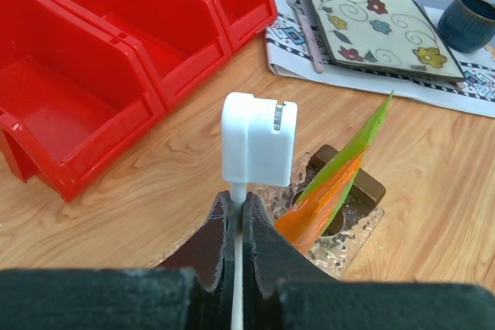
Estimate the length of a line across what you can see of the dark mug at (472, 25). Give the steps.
Real span ~ 8.7 cm
Edge pixels: (448, 5), (490, 41)
Span in pixels = sqrt((490 - 448)**2 + (41 - 5)**2) = 55 px
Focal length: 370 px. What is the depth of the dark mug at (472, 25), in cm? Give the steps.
Depth = focal length * real span / span in pixels = 370 * 8.7 / 55 = 58.5 cm
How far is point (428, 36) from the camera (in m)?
0.570
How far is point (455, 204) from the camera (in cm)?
39.4
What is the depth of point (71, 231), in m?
0.284
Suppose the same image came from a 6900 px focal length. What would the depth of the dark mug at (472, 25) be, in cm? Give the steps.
Depth = focal length * real span / span in pixels = 6900 * 8.7 / 55 = 1091.5 cm
